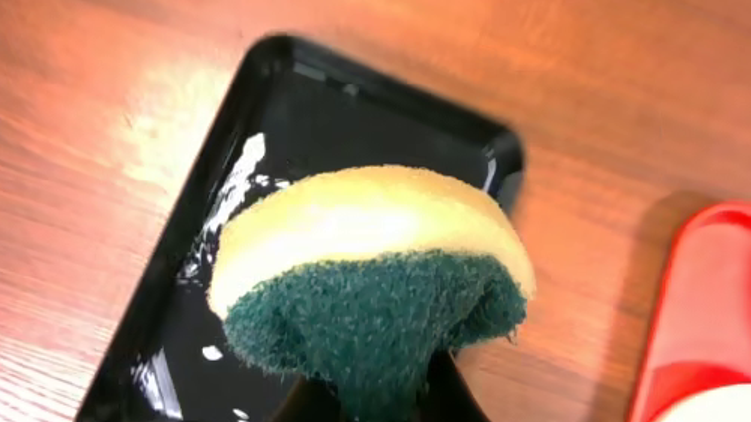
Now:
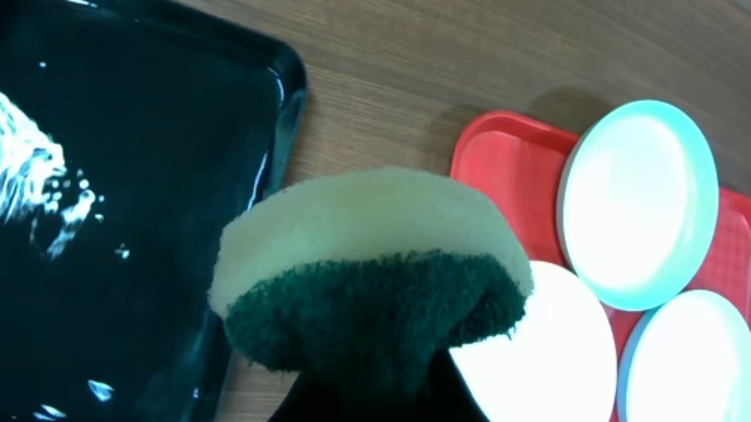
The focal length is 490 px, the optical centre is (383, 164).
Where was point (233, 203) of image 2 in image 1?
hidden
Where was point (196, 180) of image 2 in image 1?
hidden
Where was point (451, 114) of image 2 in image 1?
[672, 202]
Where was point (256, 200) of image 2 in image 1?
hidden
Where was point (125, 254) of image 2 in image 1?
hidden
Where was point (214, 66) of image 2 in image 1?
[432, 139]
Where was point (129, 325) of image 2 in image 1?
hidden
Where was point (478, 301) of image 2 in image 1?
on the gripper
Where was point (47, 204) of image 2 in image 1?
hidden
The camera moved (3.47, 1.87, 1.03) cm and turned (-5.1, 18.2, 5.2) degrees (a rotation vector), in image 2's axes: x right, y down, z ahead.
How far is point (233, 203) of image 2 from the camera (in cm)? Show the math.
In image 1: hidden, so can't triangulate
Estimated depth: about 31.8 cm
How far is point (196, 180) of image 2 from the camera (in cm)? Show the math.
In image 1: hidden, so can't triangulate
Estimated depth: about 31.0 cm
